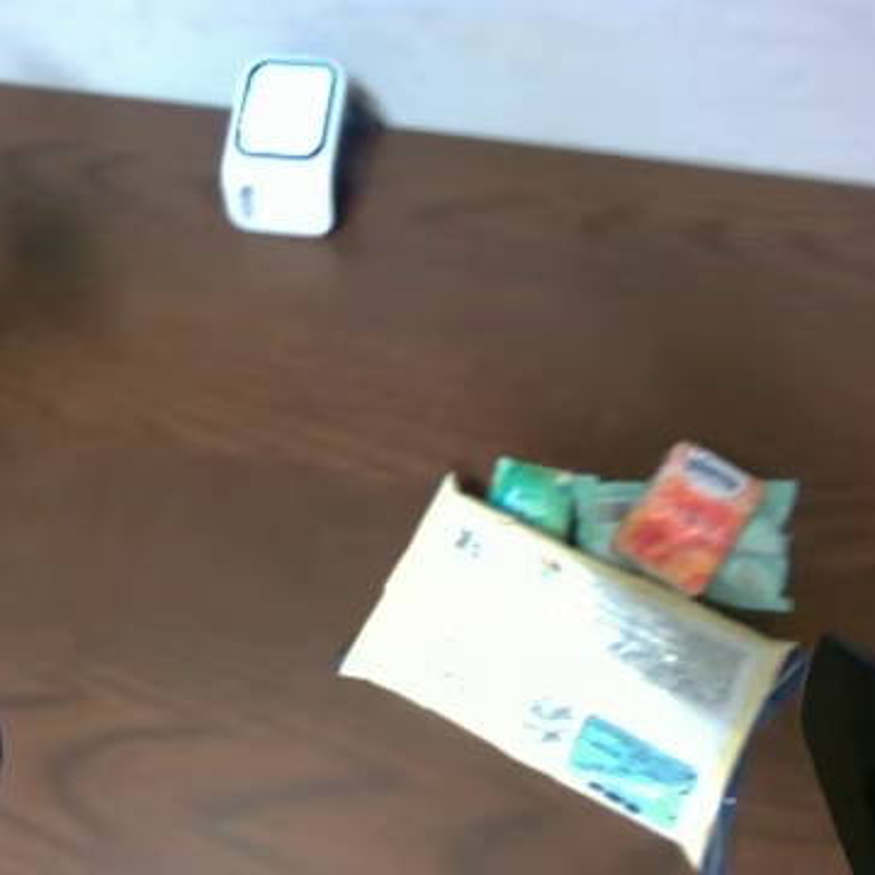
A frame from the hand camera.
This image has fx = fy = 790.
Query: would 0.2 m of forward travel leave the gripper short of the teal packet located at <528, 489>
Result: yes
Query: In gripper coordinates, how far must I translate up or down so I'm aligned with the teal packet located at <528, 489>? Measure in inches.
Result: In the end effector's frame, the vertical correction needed to align with the teal packet located at <528, 489> is 7 in down.
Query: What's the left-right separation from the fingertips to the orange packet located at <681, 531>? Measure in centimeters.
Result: For the orange packet located at <681, 531>: 16 cm to the right.
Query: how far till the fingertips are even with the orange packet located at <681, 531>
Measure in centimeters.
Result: Around 30 cm to go.
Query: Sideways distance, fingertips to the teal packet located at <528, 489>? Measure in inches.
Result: Roughly 4 in to the right for the teal packet located at <528, 489>.
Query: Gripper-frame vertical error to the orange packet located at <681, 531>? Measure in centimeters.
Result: The up/down move of the end effector in its own frame that lines it up with the orange packet located at <681, 531> is 16 cm down.
